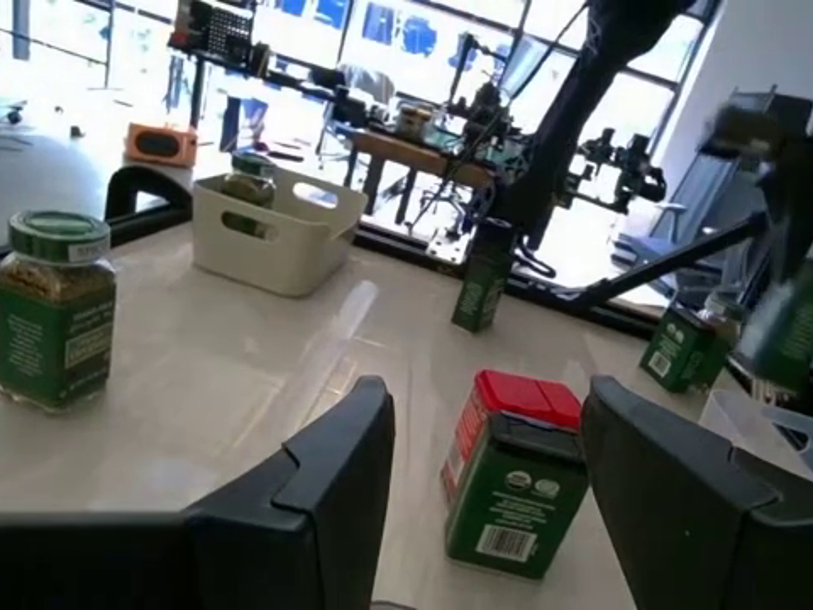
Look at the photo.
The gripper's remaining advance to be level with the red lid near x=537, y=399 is 0.19 m.
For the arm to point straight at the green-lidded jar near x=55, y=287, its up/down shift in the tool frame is 0.04 m down.
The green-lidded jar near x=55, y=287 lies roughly 0.32 m from the fingertips.
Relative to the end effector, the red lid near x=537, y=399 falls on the right.
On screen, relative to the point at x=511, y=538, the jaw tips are higher.
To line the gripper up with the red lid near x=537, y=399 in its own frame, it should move 0.05 m right and 0.11 m down.
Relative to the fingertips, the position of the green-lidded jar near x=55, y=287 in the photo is higher.
